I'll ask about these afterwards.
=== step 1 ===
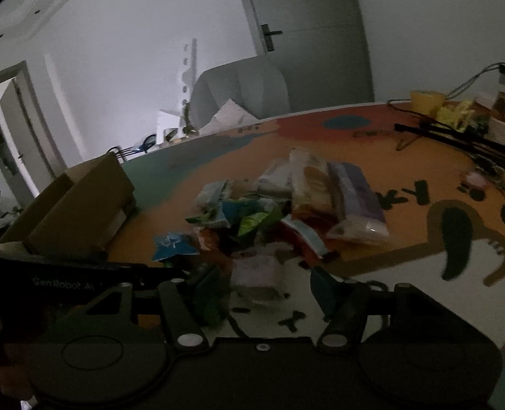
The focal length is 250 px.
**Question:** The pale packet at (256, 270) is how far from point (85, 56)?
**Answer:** approximately 2685 millimeters

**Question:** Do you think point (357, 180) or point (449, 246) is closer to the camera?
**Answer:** point (449, 246)

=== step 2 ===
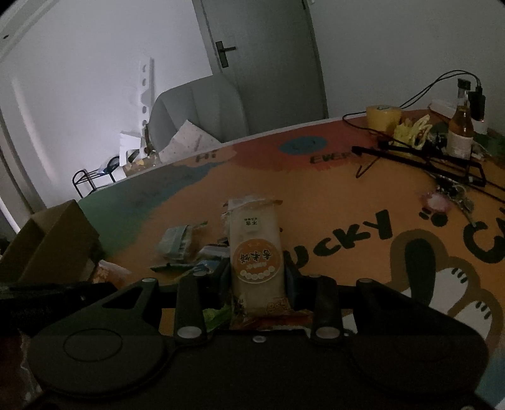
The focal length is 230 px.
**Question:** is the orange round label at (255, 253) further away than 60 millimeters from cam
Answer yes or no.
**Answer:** yes

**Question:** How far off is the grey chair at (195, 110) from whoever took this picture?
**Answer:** approximately 1034 millimeters

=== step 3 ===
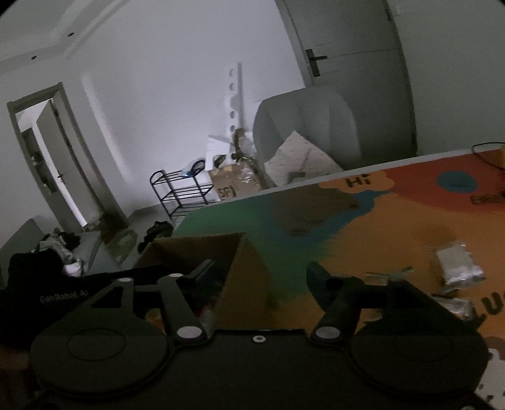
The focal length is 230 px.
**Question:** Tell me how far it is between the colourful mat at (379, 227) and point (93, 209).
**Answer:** approximately 3126 millimeters

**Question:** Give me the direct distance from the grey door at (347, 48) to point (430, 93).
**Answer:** approximately 705 millimeters

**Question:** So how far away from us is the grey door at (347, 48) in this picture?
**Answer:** approximately 1388 millimeters

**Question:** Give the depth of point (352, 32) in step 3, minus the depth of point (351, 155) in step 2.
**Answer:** 934 millimeters

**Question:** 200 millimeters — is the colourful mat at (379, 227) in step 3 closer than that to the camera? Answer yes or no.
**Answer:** no

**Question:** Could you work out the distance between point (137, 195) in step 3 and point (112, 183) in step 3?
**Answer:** approximately 357 millimeters

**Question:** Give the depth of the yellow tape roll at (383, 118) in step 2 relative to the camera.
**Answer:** approximately 392 millimeters

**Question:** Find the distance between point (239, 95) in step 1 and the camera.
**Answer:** approximately 1080 millimeters

